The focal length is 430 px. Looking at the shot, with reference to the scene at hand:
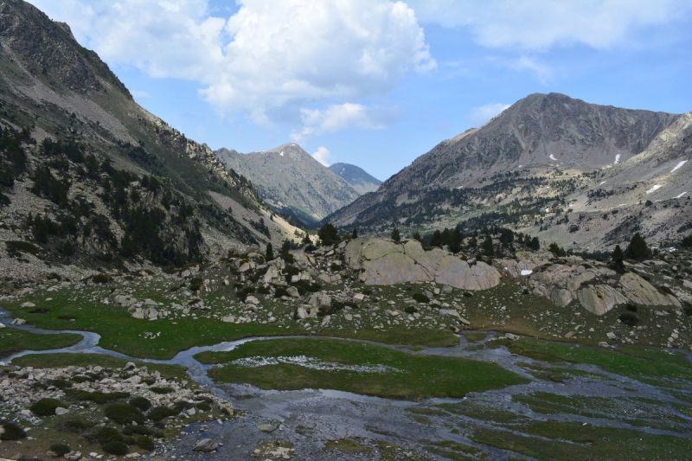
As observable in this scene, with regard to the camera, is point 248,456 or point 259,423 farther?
point 259,423

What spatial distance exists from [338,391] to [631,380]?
118ft

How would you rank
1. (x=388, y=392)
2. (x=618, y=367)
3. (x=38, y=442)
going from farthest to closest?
(x=618, y=367) > (x=388, y=392) > (x=38, y=442)

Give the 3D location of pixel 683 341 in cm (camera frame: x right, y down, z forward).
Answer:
(5538, 1815, 7075)

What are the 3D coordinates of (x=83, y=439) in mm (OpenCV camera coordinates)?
(-15732, 12544, 25859)

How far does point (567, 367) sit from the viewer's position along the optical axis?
5606cm

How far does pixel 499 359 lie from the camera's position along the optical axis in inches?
2313

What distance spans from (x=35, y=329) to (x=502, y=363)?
2401 inches

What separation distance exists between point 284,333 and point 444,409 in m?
32.0

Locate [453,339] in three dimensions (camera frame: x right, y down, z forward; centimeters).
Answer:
(1675, 1695, 6712)

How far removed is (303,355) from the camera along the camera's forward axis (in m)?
54.1

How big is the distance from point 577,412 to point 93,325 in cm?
5925

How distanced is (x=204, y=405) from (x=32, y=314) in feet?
142

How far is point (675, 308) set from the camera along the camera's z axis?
78.6 meters

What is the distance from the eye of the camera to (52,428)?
2650 cm

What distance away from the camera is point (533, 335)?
73562 mm

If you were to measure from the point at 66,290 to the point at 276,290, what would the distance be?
1383 inches

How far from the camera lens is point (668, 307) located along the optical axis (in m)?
78.6

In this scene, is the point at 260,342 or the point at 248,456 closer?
the point at 248,456

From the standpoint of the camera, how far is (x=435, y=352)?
6100 centimetres

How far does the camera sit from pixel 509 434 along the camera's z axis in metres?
33.3

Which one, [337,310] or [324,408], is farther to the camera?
[337,310]

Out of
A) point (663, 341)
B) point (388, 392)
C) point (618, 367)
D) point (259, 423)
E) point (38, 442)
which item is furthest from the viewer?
point (663, 341)
